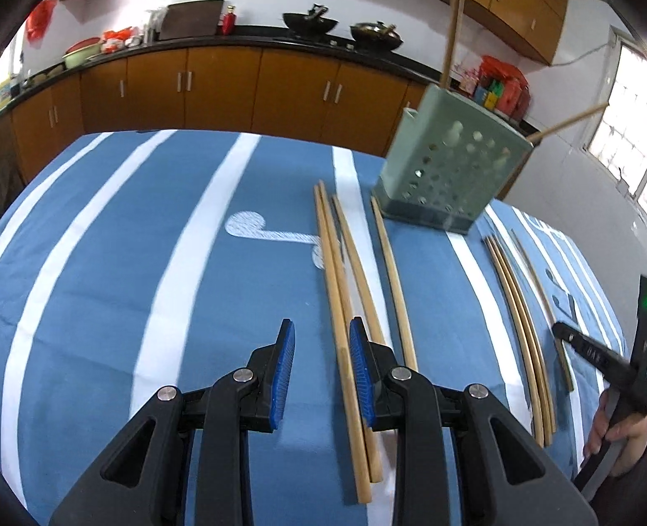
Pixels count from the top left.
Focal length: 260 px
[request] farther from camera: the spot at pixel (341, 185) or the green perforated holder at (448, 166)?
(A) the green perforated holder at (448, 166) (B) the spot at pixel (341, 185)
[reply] B
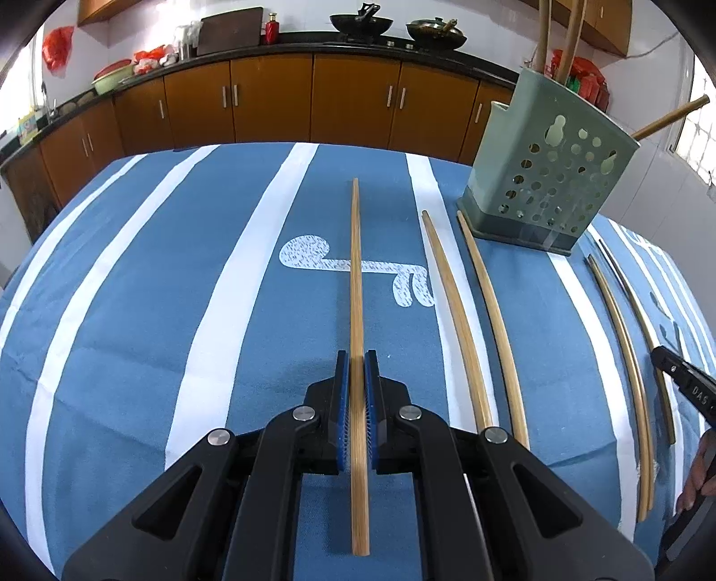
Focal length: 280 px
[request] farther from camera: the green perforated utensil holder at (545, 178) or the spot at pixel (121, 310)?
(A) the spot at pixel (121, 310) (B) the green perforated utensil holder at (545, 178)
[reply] B
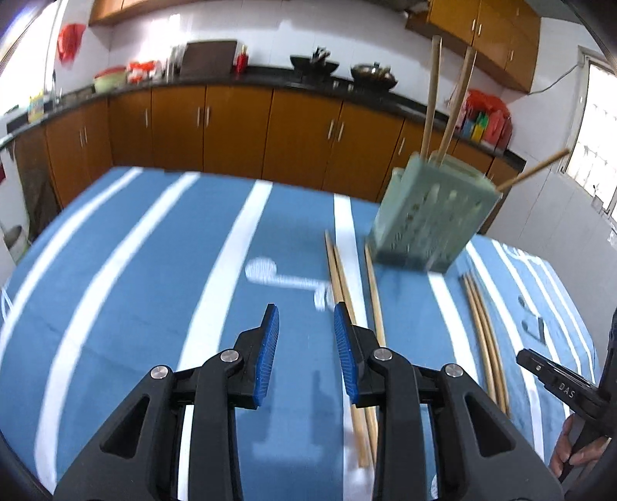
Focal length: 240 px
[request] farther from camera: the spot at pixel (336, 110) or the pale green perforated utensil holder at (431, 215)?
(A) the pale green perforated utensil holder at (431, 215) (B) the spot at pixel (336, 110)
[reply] B
